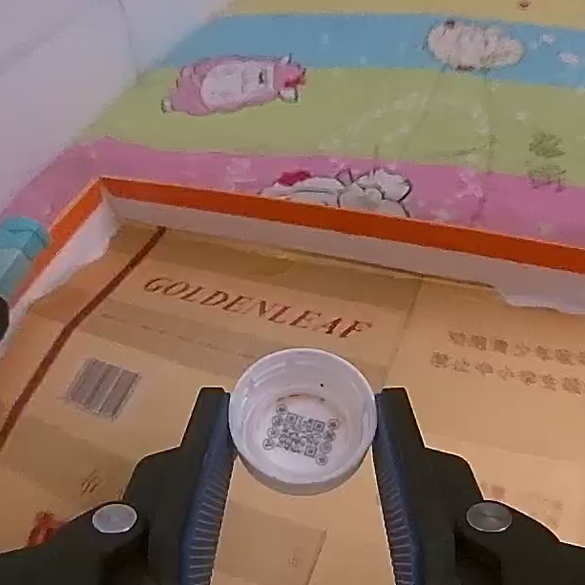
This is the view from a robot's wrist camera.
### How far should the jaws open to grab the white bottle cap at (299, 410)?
~2.9 cm

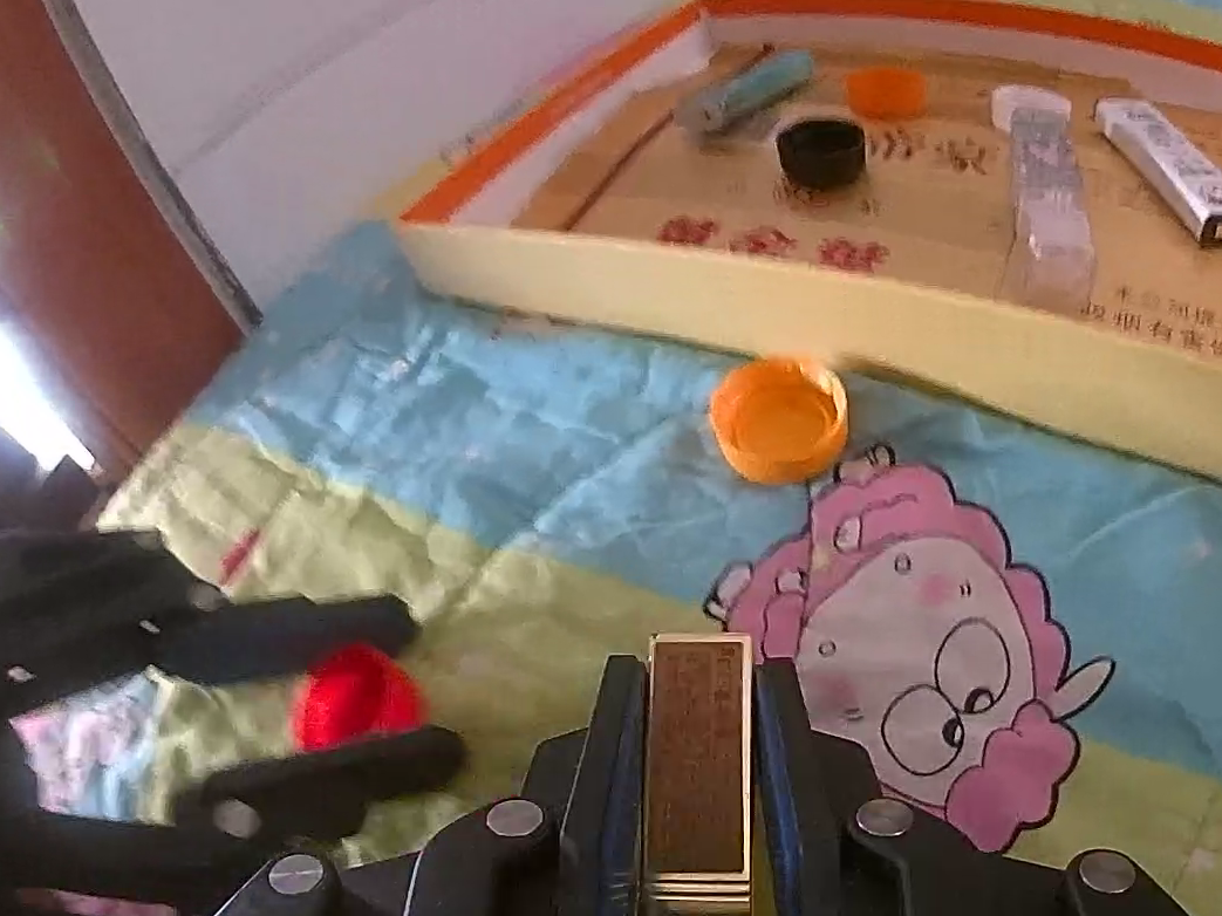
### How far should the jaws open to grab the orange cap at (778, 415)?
~3.1 cm

